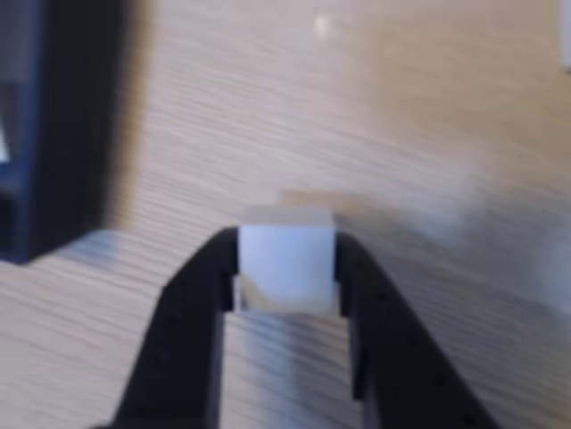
whats closer to the camera the spot at (484, 382) or the block located at (285, 266)
=> the block located at (285, 266)
whats closer to the camera the spot at (285, 411) or the box wall located at (62, 125)
=> the box wall located at (62, 125)
whats closer to the camera the spot at (192, 391) or the spot at (500, 27)
=> the spot at (192, 391)
